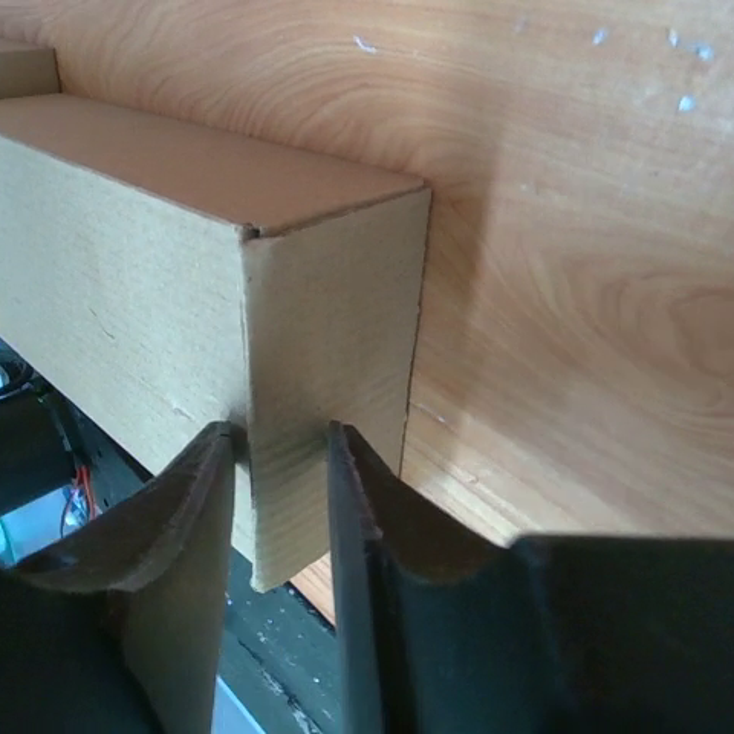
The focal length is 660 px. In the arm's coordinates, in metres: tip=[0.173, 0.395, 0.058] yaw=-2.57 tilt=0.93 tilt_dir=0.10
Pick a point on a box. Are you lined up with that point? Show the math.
Box: pixel (202, 256)
Spot straight below the gripper: (388, 376)
Error right in the image ≈ -0.005 m
Error up in the image ≈ 0.045 m
Image right, in the arm's axes = (cos(yaw), sin(yaw)) = (cos(-2.57), sin(-2.57)) = (-0.841, -0.541)
Image up, in the arm's axes = (-sin(yaw), cos(yaw)) = (0.541, -0.841)
Move = error right * image right + error up * image up = -0.005 * (-0.841, -0.541) + 0.045 * (0.541, -0.841) = (0.029, -0.035) m
Goal = tip + move = (0.173, 0.395) + (0.029, -0.035) = (0.202, 0.360) m
Length of the move = sqrt(0.029^2 + (-0.035)^2) = 0.045 m
Lined up (within 0.02 m)? 0.045 >= 0.02, so no
